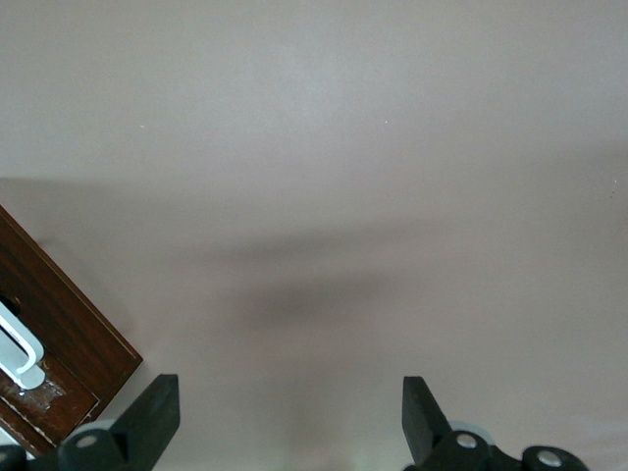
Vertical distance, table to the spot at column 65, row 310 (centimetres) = 6
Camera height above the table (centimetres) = 55
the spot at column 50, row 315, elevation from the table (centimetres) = 8
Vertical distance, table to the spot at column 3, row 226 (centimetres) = 3
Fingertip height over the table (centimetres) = 41
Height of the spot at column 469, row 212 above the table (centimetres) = 0
